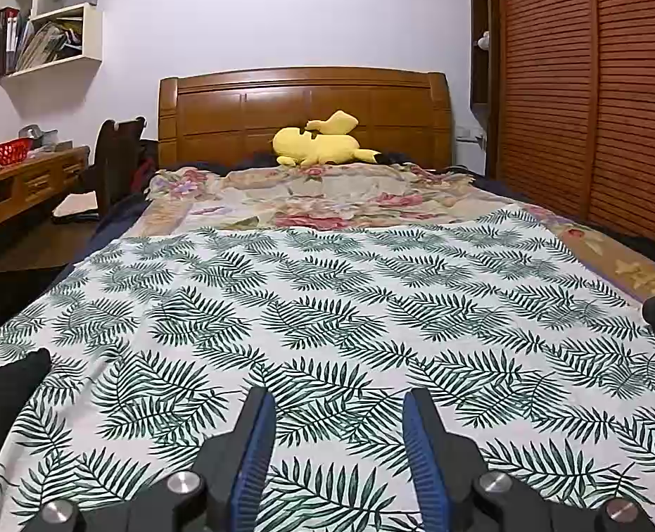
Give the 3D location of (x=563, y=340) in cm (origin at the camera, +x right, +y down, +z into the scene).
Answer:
(36.2, 11.1, 58.4)

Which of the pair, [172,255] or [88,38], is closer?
[172,255]

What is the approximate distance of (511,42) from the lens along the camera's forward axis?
5.184 ft

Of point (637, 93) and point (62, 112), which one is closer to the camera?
point (637, 93)

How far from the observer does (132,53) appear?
1.868m

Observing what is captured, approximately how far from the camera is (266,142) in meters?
1.998

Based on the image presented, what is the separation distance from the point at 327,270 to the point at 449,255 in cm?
28.5

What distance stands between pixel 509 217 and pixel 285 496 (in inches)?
39.61

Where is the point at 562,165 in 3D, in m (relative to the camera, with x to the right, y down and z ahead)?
(0.828, -0.368, 1.345)

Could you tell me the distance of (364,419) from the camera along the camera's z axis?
1.475ft

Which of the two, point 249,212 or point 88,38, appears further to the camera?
point 88,38

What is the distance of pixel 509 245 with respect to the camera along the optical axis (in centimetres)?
98.5

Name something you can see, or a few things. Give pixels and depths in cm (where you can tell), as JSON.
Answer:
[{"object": "yellow plush toy", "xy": [323, 141], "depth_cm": 188.8}, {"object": "bed", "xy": [344, 328], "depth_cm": 65.9}, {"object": "floral blanket", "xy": [316, 201]}]

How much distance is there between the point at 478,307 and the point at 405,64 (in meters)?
1.781

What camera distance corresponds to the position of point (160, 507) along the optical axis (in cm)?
7.0

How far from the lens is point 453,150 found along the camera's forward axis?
2245mm

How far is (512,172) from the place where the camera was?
1724 millimetres

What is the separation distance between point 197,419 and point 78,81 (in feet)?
7.119
